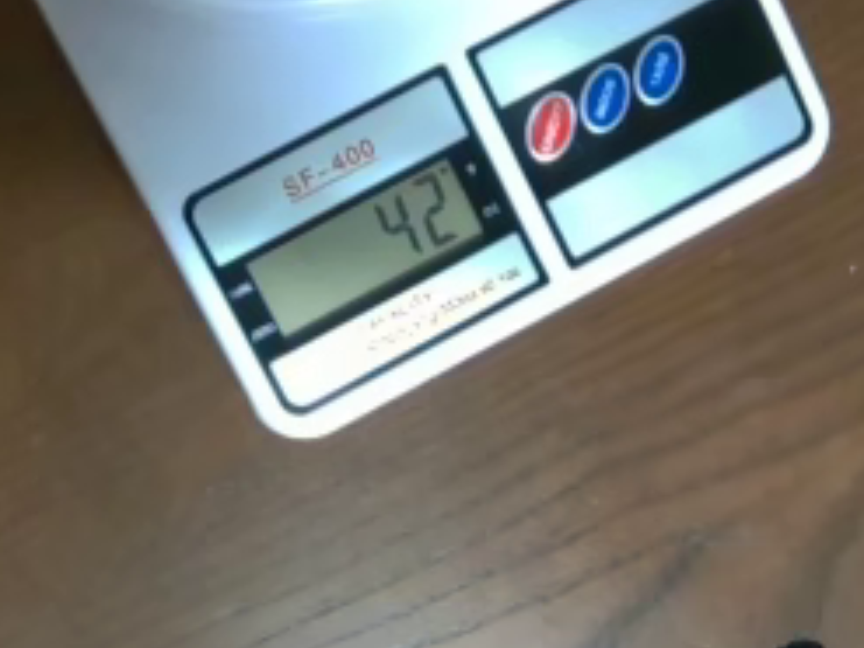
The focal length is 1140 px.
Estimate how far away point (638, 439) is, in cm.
27.6
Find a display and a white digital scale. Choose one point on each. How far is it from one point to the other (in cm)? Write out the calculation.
Display: pixel (414, 218), depth ≈ 25.8 cm
White digital scale: pixel (428, 40), depth ≈ 25.4 cm
Difference in the image plane ≈ 4.0 cm
Depth difference = 25.8 − 25.4 = 0.4 cm
Total distance = √(difference in the image plane² + depth difference²) = √(4.0² + 0.4²) = 4.0 cm
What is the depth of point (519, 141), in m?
0.258
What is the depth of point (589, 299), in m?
0.277
